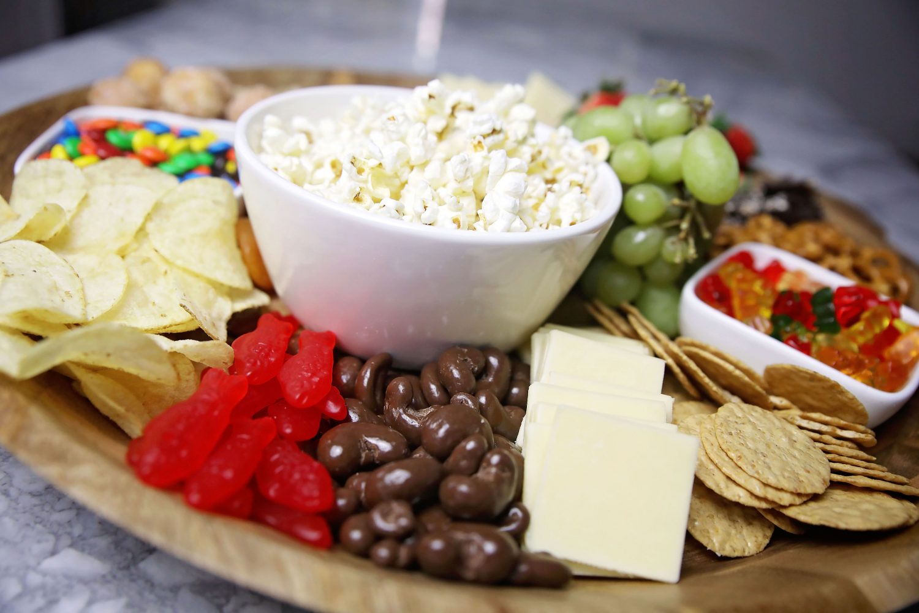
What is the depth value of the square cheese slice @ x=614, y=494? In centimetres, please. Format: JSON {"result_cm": 28.5}
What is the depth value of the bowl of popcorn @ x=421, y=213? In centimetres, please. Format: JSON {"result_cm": 32.4}
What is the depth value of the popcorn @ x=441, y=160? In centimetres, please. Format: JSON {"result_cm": 34.4}
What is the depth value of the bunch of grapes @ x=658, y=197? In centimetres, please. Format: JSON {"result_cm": 38.1}
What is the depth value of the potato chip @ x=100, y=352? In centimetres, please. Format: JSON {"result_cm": 27.6}
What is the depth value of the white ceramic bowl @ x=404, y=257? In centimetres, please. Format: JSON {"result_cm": 31.6}
